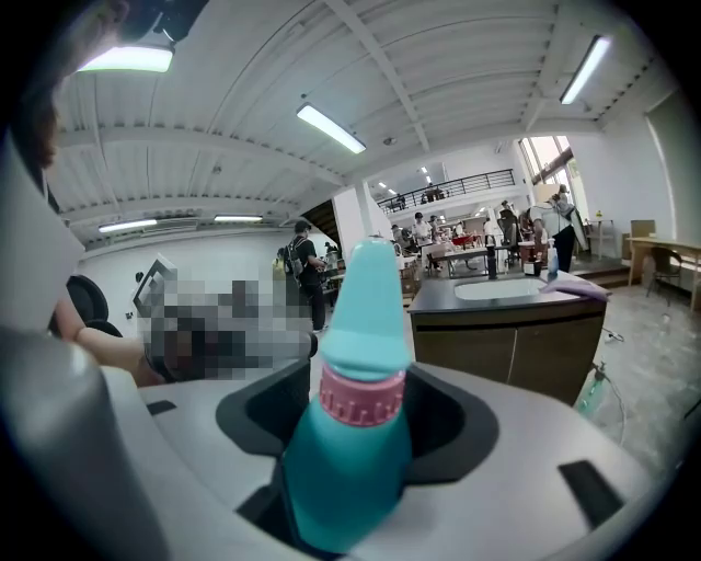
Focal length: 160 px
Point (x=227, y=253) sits 4.01 meters from the camera.
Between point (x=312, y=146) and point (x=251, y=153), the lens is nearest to point (x=251, y=153).
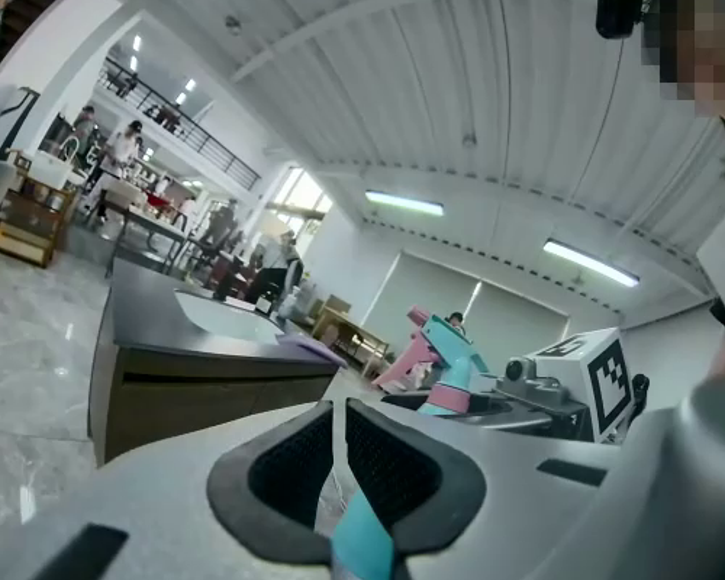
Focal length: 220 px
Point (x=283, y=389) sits 0.63 meters from the camera.
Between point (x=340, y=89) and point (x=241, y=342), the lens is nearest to point (x=241, y=342).
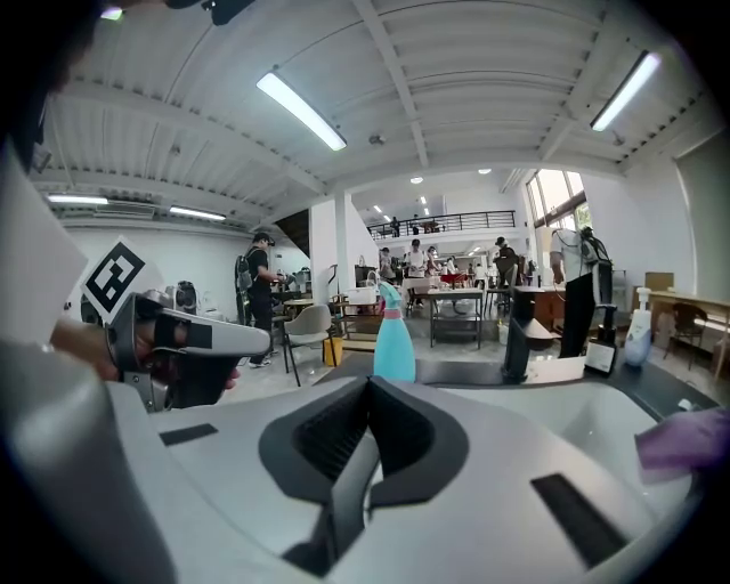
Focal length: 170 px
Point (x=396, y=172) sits 2.41 meters from the camera.
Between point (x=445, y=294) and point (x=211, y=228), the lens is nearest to point (x=445, y=294).
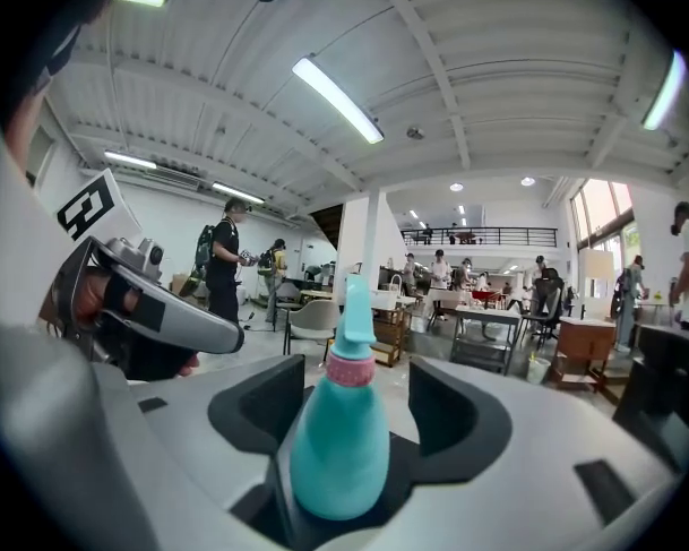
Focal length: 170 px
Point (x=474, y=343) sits 1.72 meters from the camera.
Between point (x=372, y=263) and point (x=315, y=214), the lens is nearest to point (x=372, y=263).
